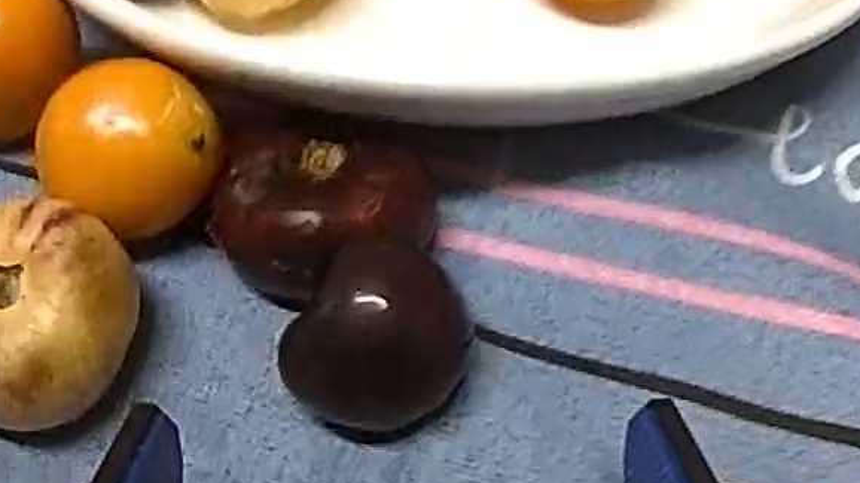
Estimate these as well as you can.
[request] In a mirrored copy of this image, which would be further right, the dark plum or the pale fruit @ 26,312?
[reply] the pale fruit
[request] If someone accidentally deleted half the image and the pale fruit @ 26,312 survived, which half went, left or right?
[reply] right
